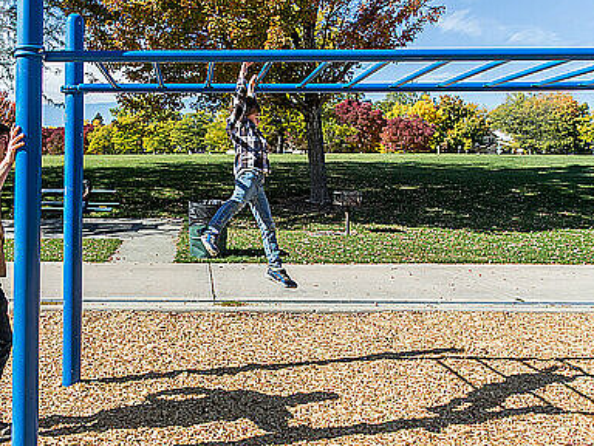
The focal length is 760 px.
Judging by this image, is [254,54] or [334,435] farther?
[334,435]

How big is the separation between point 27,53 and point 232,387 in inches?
107

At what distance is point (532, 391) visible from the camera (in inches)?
211

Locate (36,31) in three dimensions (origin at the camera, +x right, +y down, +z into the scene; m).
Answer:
(-1.22, -0.90, 3.53)

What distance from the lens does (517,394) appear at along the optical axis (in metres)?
5.28

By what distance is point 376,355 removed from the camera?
20.4 ft

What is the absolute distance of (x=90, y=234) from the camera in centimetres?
1474

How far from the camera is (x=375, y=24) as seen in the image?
52.5 ft

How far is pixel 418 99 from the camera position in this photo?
5741 cm

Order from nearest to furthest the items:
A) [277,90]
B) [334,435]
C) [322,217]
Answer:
[334,435]
[277,90]
[322,217]

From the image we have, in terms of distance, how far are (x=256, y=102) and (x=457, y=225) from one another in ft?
39.4

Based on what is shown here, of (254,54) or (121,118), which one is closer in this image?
(254,54)

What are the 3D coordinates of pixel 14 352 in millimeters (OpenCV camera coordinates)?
(-1407, 643, 3691)

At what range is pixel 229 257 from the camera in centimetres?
1150

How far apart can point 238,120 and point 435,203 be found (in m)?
14.9

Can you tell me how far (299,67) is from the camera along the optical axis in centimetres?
1647

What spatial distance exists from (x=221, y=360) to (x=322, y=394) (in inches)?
44.7

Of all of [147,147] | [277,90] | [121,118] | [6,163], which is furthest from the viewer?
[147,147]

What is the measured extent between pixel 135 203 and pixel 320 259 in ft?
30.4

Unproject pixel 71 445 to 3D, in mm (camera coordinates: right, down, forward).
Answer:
(-1231, 1215, 4055)

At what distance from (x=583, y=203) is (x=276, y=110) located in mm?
8541

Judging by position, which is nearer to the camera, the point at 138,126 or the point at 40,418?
the point at 40,418

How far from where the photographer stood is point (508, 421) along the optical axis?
185 inches
